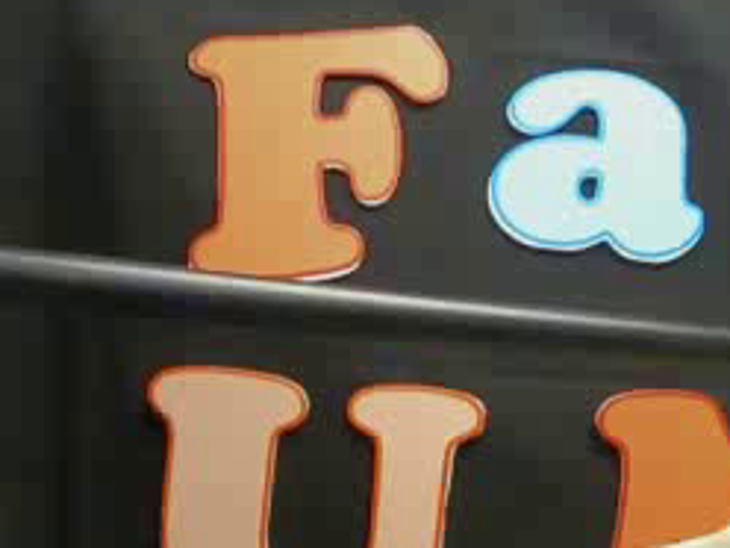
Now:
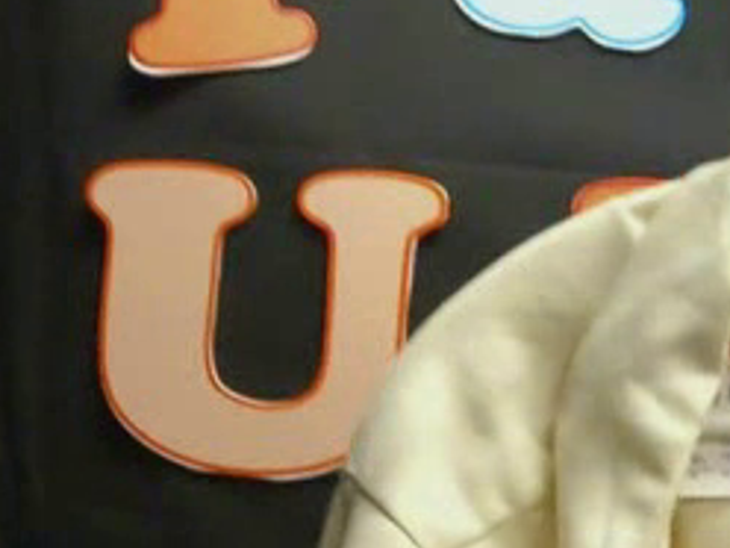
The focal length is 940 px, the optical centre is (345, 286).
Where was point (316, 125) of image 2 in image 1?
[362, 334]
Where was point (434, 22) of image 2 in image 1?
[473, 237]
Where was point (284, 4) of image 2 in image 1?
[333, 218]
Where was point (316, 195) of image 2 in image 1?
[364, 406]
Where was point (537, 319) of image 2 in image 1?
out of view
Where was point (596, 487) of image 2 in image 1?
out of view
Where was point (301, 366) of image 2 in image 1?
out of view
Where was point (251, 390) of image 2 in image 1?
out of view
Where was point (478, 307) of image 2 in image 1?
out of view
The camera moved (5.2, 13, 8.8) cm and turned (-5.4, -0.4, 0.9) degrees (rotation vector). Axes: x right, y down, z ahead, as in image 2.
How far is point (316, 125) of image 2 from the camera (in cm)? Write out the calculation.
In image 1: (362, 334)
Lens distortion: too large to triangulate
Depth ≈ 84.0 cm
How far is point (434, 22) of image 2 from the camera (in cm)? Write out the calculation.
In image 1: (473, 237)
Lens distortion: too large to triangulate
Depth ≈ 85.3 cm
